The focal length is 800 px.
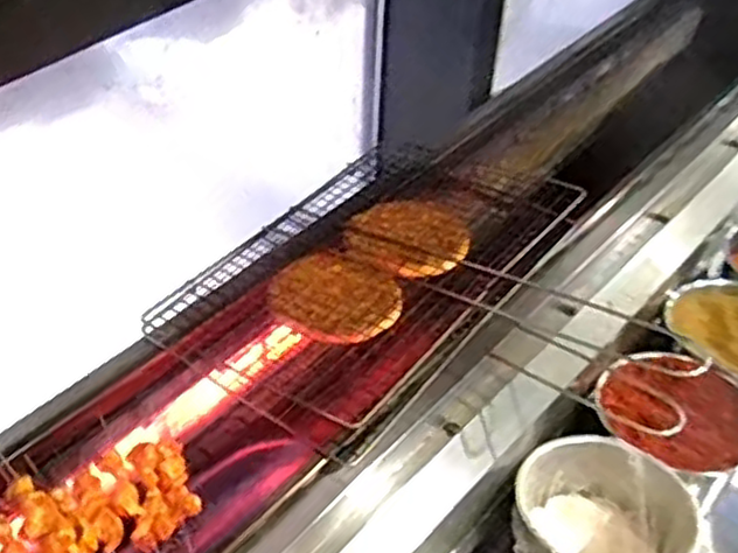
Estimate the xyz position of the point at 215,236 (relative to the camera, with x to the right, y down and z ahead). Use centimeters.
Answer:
(-24.4, -6.3, 124.8)

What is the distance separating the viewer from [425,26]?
4.056ft

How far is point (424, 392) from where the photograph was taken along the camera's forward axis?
2.223 feet

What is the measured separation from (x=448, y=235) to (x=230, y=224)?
561 mm

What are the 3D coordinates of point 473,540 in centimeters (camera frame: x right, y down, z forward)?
(9.7, 25.3, 76.9)

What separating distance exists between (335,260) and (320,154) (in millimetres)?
504

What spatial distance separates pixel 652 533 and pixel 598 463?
7.9 cm

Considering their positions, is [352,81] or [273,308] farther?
[352,81]

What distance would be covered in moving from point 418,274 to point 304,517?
247 millimetres

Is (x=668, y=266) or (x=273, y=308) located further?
(x=668, y=266)

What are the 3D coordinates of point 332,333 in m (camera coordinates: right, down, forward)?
(-0.033, 0.049, 0.687)

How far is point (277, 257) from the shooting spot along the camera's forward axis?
0.773m

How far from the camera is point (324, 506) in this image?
24.32 inches

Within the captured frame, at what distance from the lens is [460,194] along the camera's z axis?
909 millimetres

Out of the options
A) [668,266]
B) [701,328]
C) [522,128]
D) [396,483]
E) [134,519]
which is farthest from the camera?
[668,266]

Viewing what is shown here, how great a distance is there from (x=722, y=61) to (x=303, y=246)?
0.914 m

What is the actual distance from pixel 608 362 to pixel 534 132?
1.239 feet

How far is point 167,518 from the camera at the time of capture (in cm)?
56.3

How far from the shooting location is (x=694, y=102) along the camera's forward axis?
141.2cm

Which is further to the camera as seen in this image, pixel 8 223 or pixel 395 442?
pixel 8 223

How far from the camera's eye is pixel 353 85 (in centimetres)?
126.0

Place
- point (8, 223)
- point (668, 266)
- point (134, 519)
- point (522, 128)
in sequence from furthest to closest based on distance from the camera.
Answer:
point (668, 266), point (8, 223), point (522, 128), point (134, 519)

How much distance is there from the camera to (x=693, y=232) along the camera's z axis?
155.0 cm
